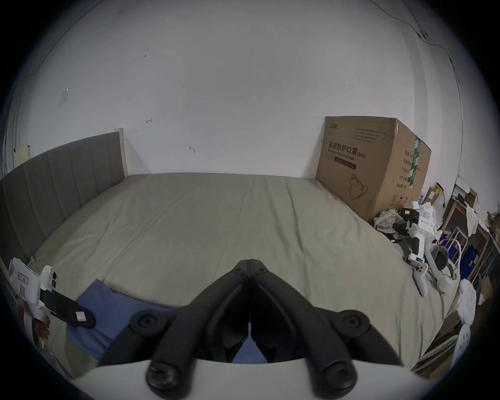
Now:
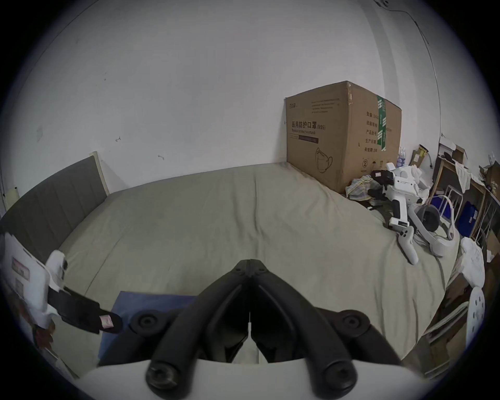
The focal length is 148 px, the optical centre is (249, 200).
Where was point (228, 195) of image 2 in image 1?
[266, 205]
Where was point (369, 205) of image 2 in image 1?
[393, 238]
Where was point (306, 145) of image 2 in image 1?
[341, 168]
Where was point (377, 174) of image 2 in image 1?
[406, 212]
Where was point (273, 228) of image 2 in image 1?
[316, 249]
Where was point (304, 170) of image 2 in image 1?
[333, 192]
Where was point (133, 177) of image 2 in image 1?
[158, 164]
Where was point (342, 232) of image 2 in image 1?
[372, 261]
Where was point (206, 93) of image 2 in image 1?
[252, 95]
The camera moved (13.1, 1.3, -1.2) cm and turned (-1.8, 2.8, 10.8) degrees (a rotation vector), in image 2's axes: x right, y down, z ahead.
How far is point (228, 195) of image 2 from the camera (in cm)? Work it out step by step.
Match in image 1: (266, 205)
Lens distortion: small
With the camera's turn undone = (266, 205) rotated by (1.8, -2.8, -10.8) degrees = (259, 198)
Parallax in x = 259 - 228 = 31 px
Pixels from centre = 259 - 249 = 10 px
Depth = (focal length * move right - pixels from centre * move ahead) / parallax = (148 * 13.1 - 10 * (-1.2)) / 31 = (1938.8 - (-12)) / 31 = 1950.8 / 31 = 62.9 cm
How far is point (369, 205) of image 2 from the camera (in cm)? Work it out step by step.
Match in image 1: (393, 238)
Lens distortion: too large to triangulate
Depth ~ 46.9 cm
